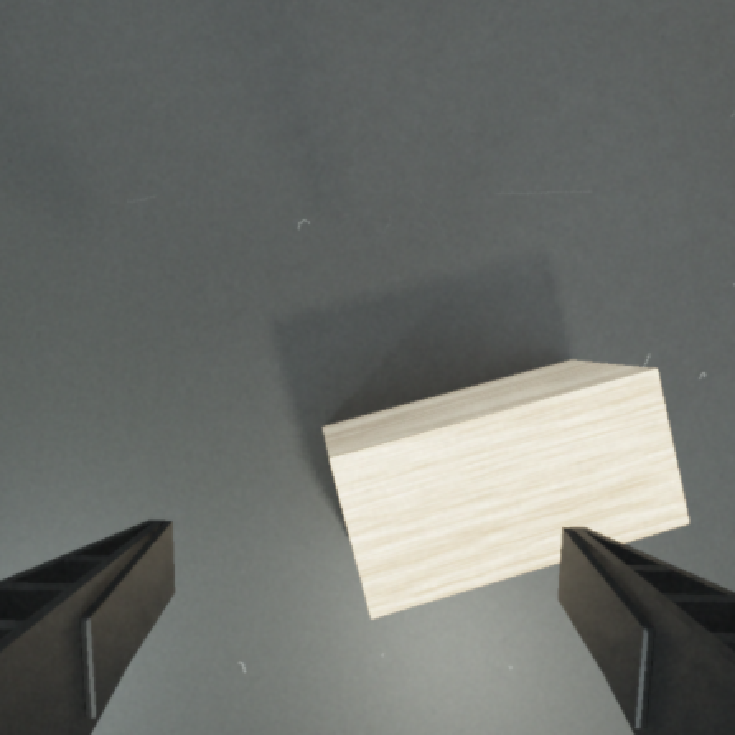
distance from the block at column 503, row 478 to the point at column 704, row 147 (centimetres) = 19
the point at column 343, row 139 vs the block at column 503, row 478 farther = point at column 343, row 139
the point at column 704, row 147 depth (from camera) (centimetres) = 27
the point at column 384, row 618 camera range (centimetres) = 27
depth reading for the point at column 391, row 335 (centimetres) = 26
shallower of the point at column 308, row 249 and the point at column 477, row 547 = point at column 477, row 547
